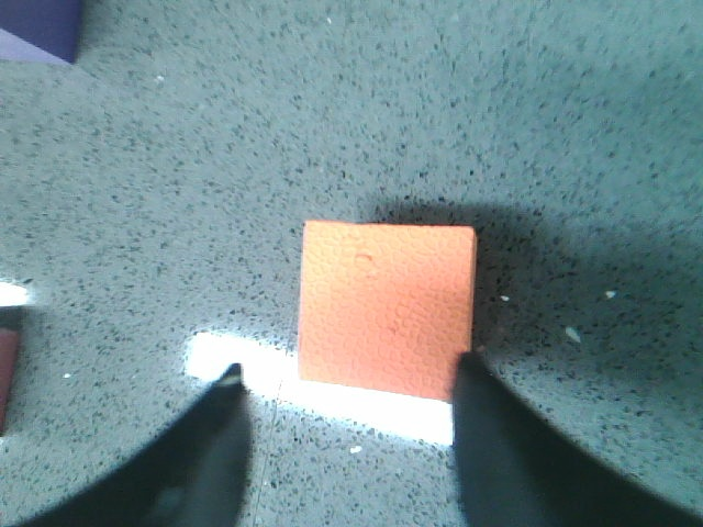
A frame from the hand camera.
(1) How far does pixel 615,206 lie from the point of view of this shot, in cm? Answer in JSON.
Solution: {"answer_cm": 22.7}
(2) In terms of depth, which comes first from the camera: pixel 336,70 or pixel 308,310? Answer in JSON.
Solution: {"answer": "pixel 308,310"}
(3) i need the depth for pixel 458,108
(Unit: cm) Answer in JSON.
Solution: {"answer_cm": 24.5}
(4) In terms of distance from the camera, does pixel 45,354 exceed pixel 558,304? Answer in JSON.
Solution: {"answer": true}
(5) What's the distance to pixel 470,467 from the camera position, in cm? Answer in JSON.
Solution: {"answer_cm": 11.5}
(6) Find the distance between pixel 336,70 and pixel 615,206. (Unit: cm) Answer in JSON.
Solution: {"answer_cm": 13.9}
